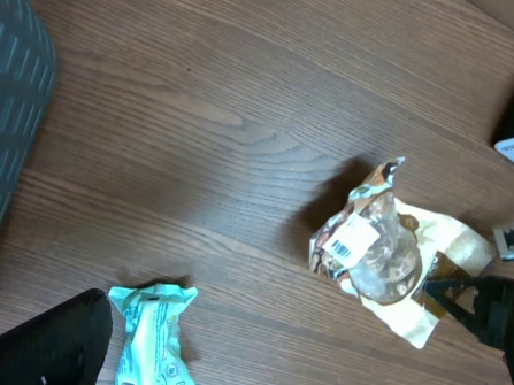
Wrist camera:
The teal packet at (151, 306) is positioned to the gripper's left.
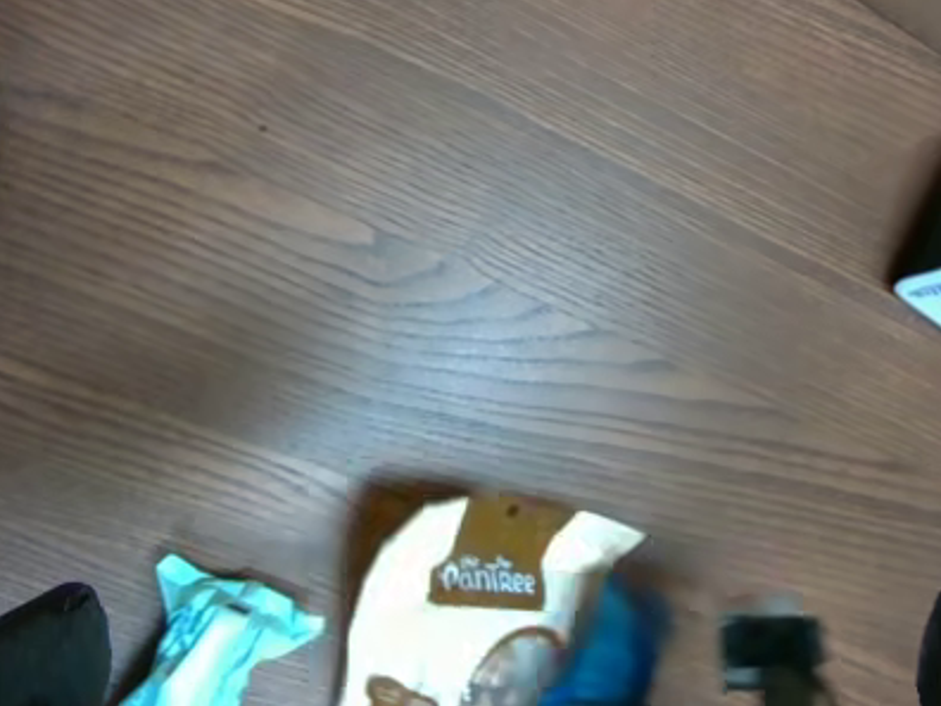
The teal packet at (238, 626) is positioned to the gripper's left.
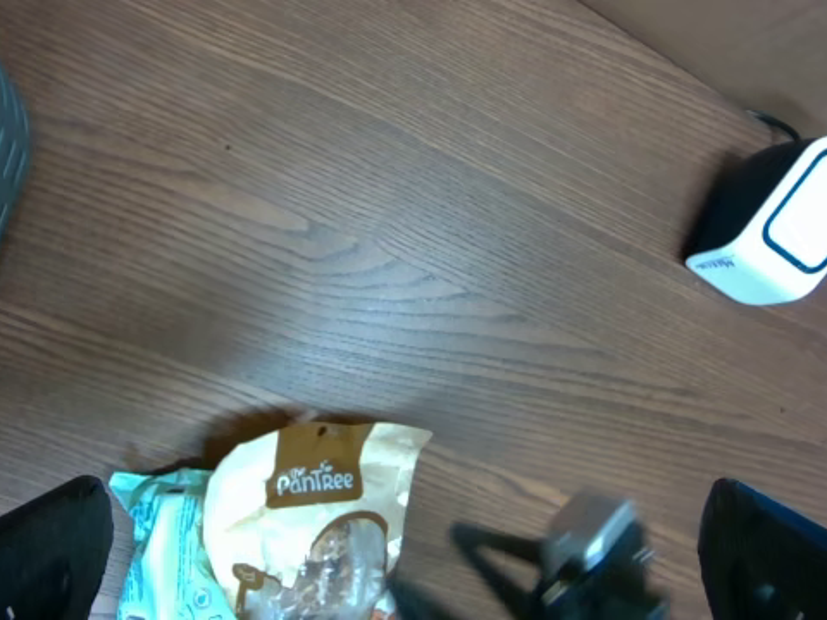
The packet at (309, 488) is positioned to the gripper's left.
